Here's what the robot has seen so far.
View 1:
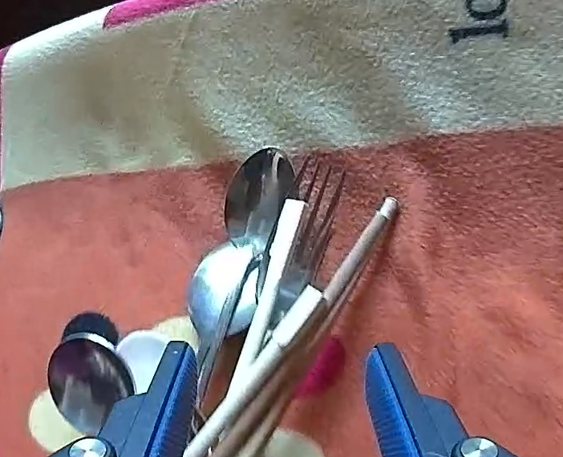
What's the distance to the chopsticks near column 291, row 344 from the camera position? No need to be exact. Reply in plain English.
The distance between the lens and the chopsticks near column 291, row 344 is 6 inches.
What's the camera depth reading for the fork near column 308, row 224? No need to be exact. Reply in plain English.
The estimated depth of the fork near column 308, row 224 from the camera is 8 inches.
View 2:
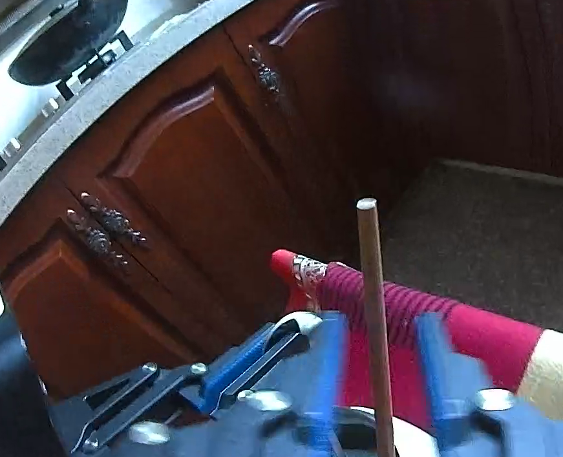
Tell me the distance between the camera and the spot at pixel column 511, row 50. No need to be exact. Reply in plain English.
Seen from the camera, the spot at pixel column 511, row 50 lies at a depth of 27 inches.
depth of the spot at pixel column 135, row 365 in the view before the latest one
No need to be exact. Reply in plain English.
As far as I can tell, the spot at pixel column 135, row 365 in the view before the latest one is 7 inches from the camera.
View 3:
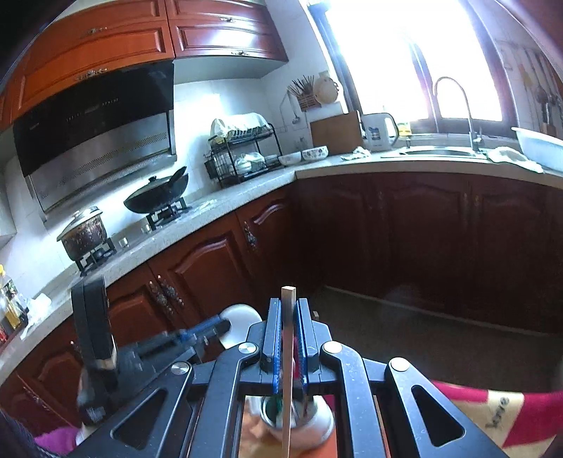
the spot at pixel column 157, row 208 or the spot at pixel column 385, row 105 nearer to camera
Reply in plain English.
Comparing how far the spot at pixel column 157, row 208 and the spot at pixel column 385, row 105 are from the camera, the nearer is the spot at pixel column 157, row 208.
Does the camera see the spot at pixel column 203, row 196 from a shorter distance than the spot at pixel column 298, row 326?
No
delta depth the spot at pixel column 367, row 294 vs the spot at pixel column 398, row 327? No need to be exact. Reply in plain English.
Taking the spot at pixel column 398, row 327 as the reference, the spot at pixel column 367, row 294 is farther away by 8 inches.
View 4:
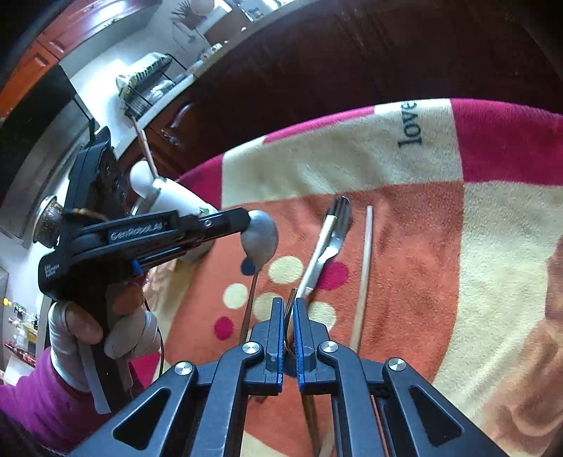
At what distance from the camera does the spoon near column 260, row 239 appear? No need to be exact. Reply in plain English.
Seen from the camera, the spoon near column 260, row 239 lies at a depth of 7 inches.
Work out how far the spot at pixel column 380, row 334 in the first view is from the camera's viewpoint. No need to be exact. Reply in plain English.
The distance from the camera to the spot at pixel column 380, row 334 in the first view is 7 inches.
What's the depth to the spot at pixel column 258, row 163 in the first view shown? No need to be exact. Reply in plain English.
The spot at pixel column 258, row 163 in the first view shown sits 8 inches from the camera.
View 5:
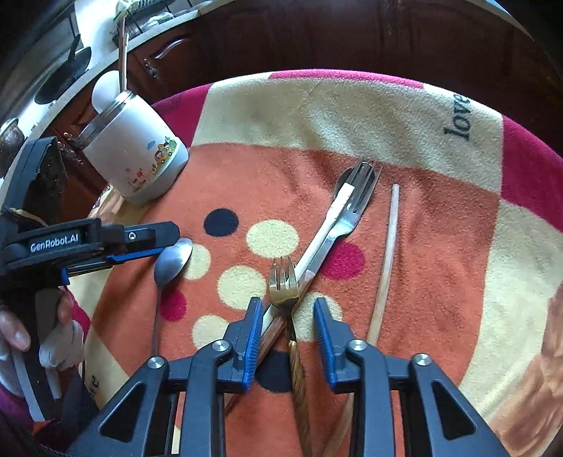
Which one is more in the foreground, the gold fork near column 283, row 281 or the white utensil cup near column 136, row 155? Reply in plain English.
Measured from the camera, the closer of the gold fork near column 283, row 281 and the white utensil cup near column 136, row 155 is the gold fork.
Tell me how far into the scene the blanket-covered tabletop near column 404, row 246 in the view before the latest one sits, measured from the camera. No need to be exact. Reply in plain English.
Measured from the camera, the blanket-covered tabletop near column 404, row 246 in the view before the latest one is 6 inches away.
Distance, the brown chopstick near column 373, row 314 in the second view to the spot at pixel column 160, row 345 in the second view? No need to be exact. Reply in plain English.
The actual distance between the brown chopstick near column 373, row 314 in the second view and the spot at pixel column 160, row 345 in the second view is close to 29 inches.
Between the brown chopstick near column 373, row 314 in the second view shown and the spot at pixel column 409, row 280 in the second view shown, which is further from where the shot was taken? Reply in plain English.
Between the spot at pixel column 409, row 280 in the second view shown and the brown chopstick near column 373, row 314 in the second view shown, the one lying at greater depth is the spot at pixel column 409, row 280 in the second view shown.
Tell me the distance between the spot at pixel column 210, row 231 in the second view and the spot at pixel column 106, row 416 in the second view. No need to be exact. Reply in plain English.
In the real scene, the spot at pixel column 210, row 231 in the second view and the spot at pixel column 106, row 416 in the second view are separated by 25 inches, point to point.
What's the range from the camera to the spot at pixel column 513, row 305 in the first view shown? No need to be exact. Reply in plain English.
Along the camera's viewing axis, the spot at pixel column 513, row 305 in the first view shown is 6 inches out.
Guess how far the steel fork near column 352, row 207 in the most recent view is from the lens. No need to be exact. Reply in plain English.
Measured from the camera, the steel fork near column 352, row 207 in the most recent view is 6 inches away.
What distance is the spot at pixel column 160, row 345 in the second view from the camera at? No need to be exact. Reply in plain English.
Looking through the camera, the spot at pixel column 160, row 345 in the second view is about 30 inches away.
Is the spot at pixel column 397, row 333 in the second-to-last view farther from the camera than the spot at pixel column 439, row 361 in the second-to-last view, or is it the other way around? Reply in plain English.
When the spot at pixel column 397, row 333 in the second-to-last view and the spot at pixel column 439, row 361 in the second-to-last view are compared by camera distance, the farther is the spot at pixel column 397, row 333 in the second-to-last view.
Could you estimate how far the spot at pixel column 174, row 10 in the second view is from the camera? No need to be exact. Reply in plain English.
Relative to the camera, the spot at pixel column 174, row 10 in the second view sits at a depth of 44 inches.
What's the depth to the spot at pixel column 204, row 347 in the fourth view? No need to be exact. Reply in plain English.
Looking through the camera, the spot at pixel column 204, row 347 in the fourth view is about 9 inches away.
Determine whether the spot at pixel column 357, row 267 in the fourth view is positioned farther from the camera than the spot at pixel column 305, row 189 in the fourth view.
No
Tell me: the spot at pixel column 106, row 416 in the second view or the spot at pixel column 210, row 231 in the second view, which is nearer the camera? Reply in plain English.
Of the spot at pixel column 106, row 416 in the second view and the spot at pixel column 210, row 231 in the second view, the one in front from the camera's view is the spot at pixel column 106, row 416 in the second view.
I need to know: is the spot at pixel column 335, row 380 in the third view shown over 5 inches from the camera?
No
